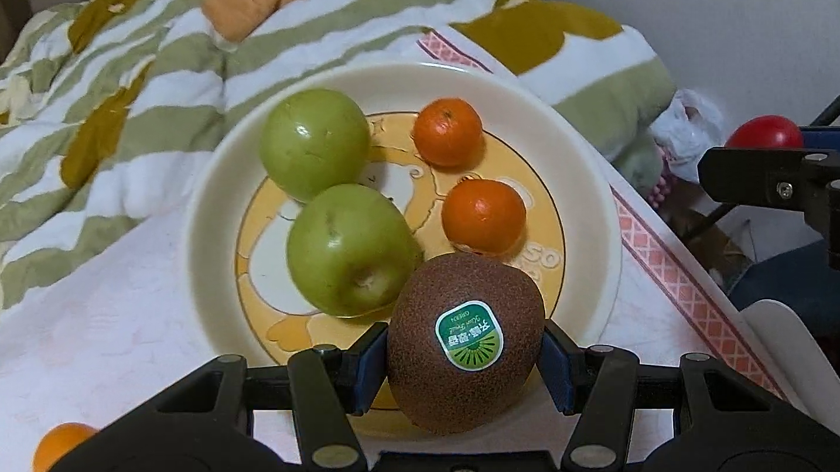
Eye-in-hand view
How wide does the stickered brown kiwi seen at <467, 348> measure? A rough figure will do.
I'd say 2 in.

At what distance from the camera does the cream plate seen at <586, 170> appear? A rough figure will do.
It's about 8 in away.

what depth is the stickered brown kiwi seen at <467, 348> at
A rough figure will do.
Its depth is about 5 in.

